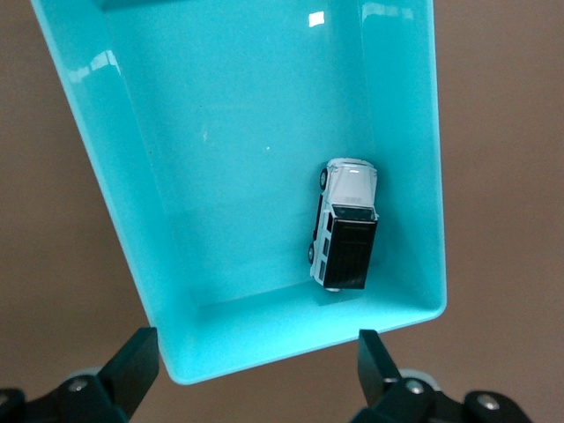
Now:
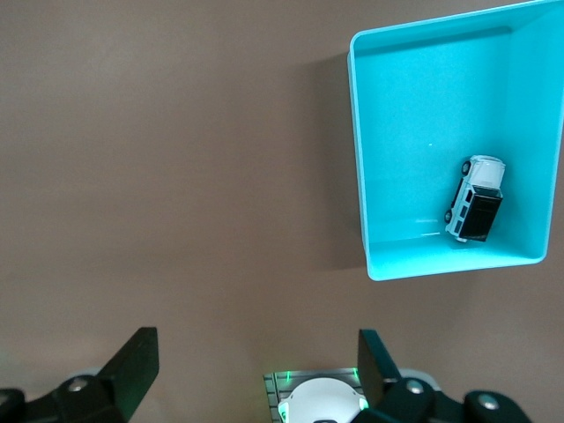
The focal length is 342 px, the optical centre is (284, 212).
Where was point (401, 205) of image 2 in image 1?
[239, 244]
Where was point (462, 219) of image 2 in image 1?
[325, 259]
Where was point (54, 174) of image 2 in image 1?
out of view
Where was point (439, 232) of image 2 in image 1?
[302, 278]
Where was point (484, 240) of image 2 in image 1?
[362, 286]
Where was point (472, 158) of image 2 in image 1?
[330, 163]
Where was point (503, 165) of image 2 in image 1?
[374, 170]
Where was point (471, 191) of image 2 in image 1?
[331, 215]
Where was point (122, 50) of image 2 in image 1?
out of view
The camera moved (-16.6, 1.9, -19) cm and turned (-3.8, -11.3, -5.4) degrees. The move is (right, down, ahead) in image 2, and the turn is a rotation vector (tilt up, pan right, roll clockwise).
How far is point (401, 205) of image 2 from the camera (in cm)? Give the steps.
In image 1: (239, 244)
Lens distortion: small
Corrected for the turn = (239, 244) rotated by (3.8, 11.3, 5.4) degrees = (305, 220)
Parallax in x = 305 - 401 = -96 px
Pixels from centre = 305 - 284 = 21 px
Depth = (focal length * move right - pixels from centre * move ahead) / parallax = (342 * (-16.6) - 21 * (-19)) / (-96) = (-5677.2 - (-399)) / (-96) = -5278.2 / (-96) = 55.0 cm
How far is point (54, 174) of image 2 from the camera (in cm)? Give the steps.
In image 1: out of view, so can't triangulate
Estimated depth: about 54.9 cm
